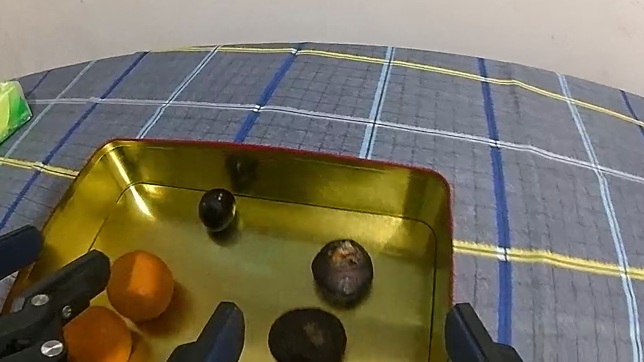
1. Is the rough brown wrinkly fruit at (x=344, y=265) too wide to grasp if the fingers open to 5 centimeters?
No
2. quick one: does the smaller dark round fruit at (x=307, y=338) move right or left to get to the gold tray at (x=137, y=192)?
left
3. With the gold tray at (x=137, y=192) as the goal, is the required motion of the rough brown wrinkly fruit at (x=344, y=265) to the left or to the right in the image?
left
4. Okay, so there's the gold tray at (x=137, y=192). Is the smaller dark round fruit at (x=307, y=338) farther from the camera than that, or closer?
closer
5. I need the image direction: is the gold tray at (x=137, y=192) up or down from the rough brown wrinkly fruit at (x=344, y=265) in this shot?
up
